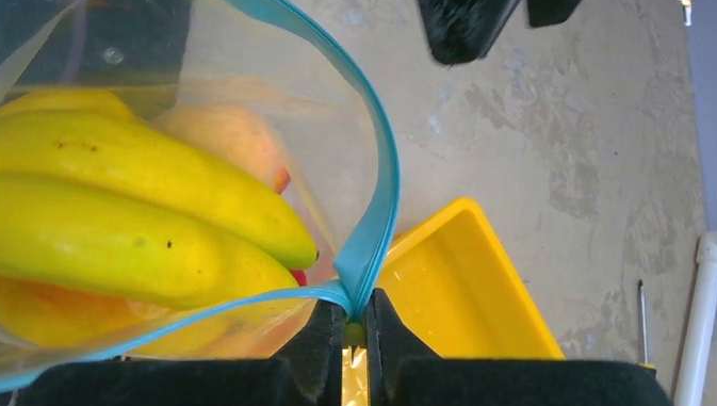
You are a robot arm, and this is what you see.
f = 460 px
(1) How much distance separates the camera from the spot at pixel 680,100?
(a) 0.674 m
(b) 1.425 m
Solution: (a) 0.674 m
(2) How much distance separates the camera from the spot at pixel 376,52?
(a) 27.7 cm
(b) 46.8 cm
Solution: (b) 46.8 cm
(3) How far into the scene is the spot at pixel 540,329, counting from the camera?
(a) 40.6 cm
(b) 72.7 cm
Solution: (a) 40.6 cm
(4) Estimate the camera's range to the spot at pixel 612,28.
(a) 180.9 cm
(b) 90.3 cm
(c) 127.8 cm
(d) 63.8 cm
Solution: (d) 63.8 cm
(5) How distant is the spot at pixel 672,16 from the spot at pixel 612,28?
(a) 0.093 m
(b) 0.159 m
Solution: (b) 0.159 m
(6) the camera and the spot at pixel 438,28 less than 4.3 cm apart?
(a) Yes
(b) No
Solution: (b) No
